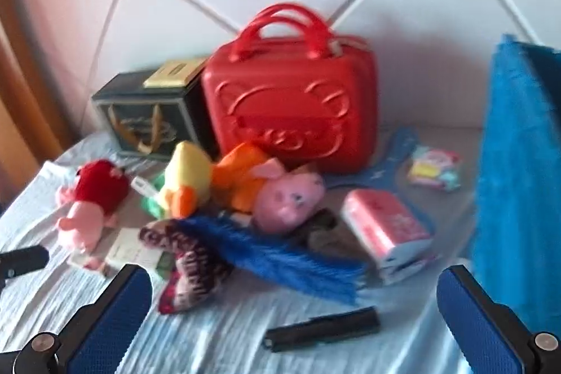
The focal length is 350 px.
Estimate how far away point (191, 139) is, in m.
0.68
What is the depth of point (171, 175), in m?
0.52
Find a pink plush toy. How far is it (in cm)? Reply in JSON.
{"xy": [287, 199], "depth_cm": 53.4}
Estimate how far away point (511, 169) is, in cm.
28.2
